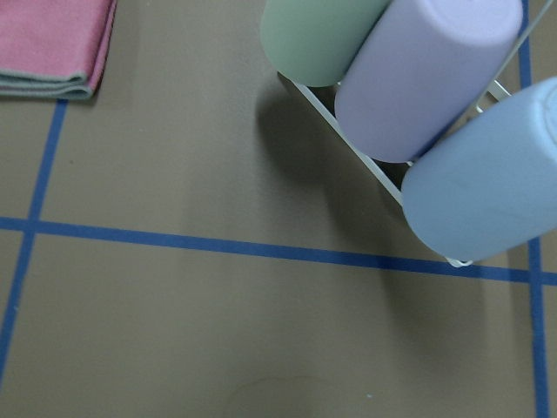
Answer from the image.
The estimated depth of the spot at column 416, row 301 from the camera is 31.2 cm.
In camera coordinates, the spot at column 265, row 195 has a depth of 33.2 cm.
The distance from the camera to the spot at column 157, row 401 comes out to 29.6 cm.
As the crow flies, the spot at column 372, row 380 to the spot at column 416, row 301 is 6.9 cm.
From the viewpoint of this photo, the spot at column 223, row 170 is 33.6 cm away.
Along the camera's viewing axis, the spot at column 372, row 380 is 29.9 cm out.
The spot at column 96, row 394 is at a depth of 29.8 cm.
